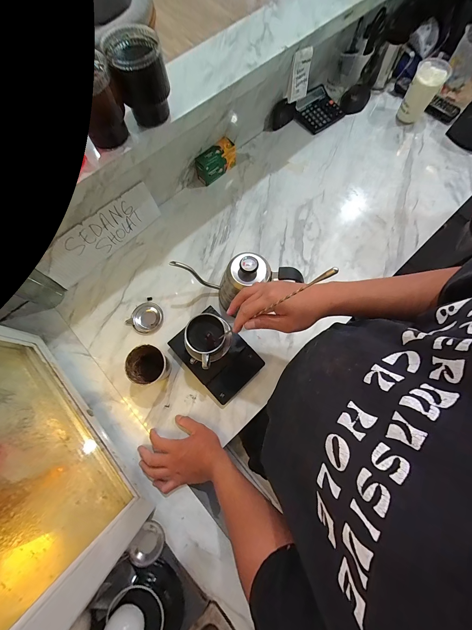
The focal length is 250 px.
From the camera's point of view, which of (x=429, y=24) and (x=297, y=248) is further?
(x=429, y=24)

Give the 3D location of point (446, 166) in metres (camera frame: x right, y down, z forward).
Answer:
(0.618, -0.435, 0.736)

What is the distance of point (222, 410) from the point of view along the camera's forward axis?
1.773 feet

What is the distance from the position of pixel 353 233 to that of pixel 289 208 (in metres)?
0.183

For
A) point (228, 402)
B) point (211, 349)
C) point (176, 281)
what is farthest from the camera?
point (176, 281)

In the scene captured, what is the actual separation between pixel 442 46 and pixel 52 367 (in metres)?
1.532

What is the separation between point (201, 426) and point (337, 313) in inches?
13.69

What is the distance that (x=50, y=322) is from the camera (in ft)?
1.971

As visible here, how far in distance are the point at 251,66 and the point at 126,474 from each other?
0.807 metres

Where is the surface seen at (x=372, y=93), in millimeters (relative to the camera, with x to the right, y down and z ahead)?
(450, -730, 828)

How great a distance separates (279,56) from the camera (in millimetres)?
505

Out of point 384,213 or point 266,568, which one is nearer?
point 266,568

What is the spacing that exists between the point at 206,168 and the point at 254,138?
8.10 inches

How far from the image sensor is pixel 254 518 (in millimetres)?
333

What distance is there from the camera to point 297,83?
1.875 feet

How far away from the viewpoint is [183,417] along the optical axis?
0.524m

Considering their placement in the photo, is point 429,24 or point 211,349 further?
point 429,24

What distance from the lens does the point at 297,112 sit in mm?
768

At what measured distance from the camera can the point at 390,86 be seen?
0.810 meters

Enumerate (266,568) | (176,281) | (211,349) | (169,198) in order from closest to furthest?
1. (266,568)
2. (211,349)
3. (176,281)
4. (169,198)

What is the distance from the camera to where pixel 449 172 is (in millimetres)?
730

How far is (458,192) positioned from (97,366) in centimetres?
105.2

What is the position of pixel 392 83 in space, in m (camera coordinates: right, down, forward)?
(0.500, -0.741, 0.803)
